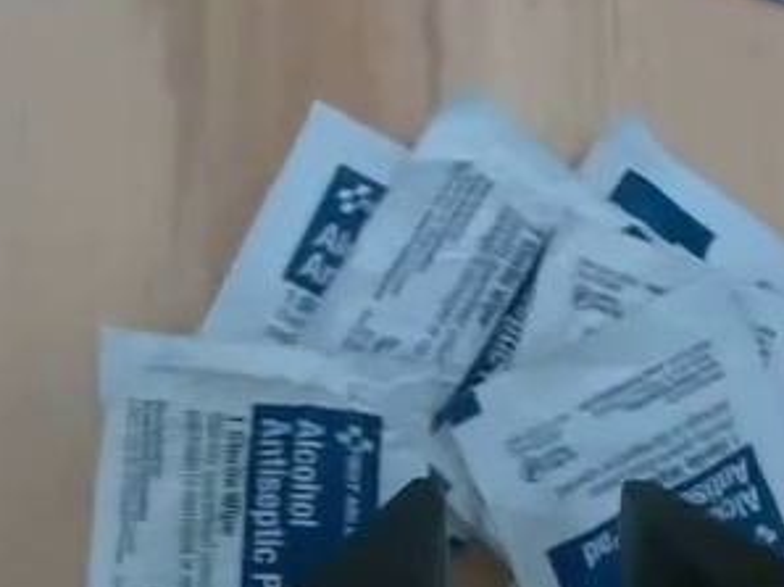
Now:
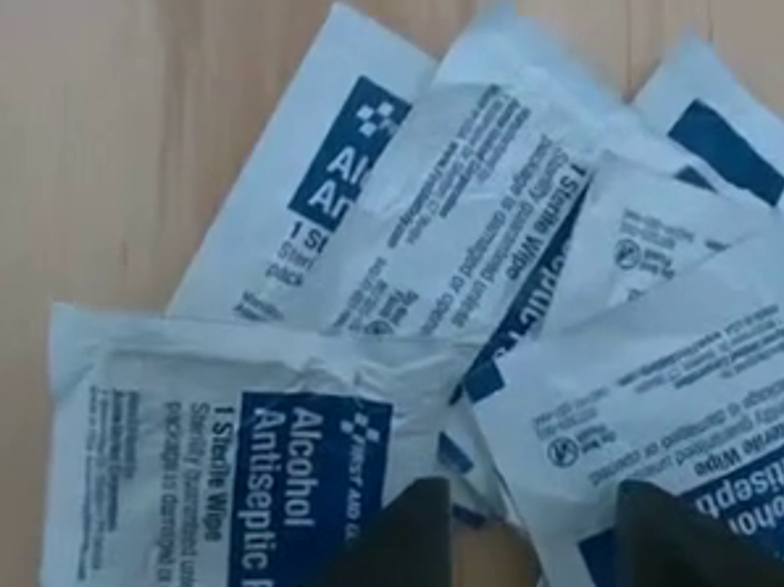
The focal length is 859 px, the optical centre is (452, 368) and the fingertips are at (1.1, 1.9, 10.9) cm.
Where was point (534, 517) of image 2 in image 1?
[507, 528]
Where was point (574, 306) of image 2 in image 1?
[539, 342]
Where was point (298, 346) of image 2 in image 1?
[301, 364]
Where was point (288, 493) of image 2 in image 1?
[293, 496]
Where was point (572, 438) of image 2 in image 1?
[540, 457]
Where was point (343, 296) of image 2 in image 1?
[336, 339]
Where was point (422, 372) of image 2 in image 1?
[408, 387]
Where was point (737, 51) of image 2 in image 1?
[669, 120]
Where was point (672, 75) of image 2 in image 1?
[611, 147]
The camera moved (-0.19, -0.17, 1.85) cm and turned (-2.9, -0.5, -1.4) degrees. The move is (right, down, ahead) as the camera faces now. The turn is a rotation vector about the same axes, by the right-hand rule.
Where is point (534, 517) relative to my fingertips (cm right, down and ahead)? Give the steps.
Match in image 1: (507, 528)
Lens distortion: small
Corrected for the turn = (507, 528) rotated by (2.9, 0.5, 1.4) degrees = (511, 485)
Disparity in y = 485 − 517 = -32 px
Pixels from centre = 485 − 368 = 117 px
Depth = (focal length × move down − pixels from centre × move ahead) ÷ disparity = (859 × (-0.17) − 117 × 1.85) ÷ (-32) = (-146.03 − 216.45) ÷ (-32) = -362.48 ÷ (-32) = 11.3 cm
Right of the camera = (x − centre x) × depth ÷ focal length = (534 − 452) × 11.3 ÷ 859 = 1.1 cm
Down from the camera = (y − centre y) × depth ÷ focal length = (517 − 368) × 11.3 ÷ 859 = 2.0 cm
Offset = (right, down, depth) − fingertips = (1.1, 2.0, 11.3) − (1.1, 1.9, 10.9) = (0.0, 0.1, 0.4) cm
Between the fingers? yes
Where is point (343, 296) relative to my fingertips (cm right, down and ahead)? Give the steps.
Match in image 1: (336, 339)
Lens distortion: small
Corrected for the turn = (336, 339) rotated by (2.9, 0.5, 1.4) degrees = (345, 293)
Disparity in y = 293 − 296 = -3 px, too small to triangulate
Depth by eye ≈ 10.6 cm
Right of the camera = (x − centre x) × depth ÷ focal length = (343 − 452) × 10.6 ÷ 859 = -1.3 cm
Down from the camera = (y − centre y) × depth ÷ focal length = (296 − 368) × 10.6 ÷ 859 = -0.9 cm
Offset = (right, down, depth) − fingertips = (-1.3, -0.9, 10.6) − (1.1, 1.9, 10.9) = (-2.4, -2.8, -0.3) cm
Between the fingers? no
